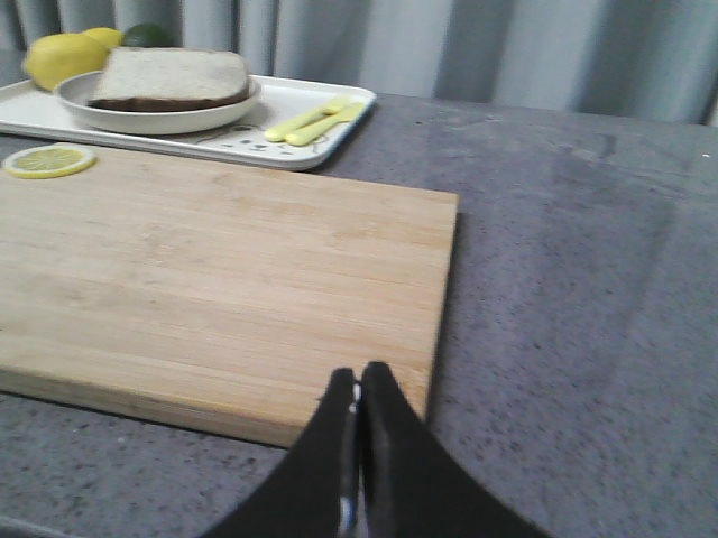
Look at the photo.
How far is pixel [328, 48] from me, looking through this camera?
0.753m.
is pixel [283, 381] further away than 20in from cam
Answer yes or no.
No.
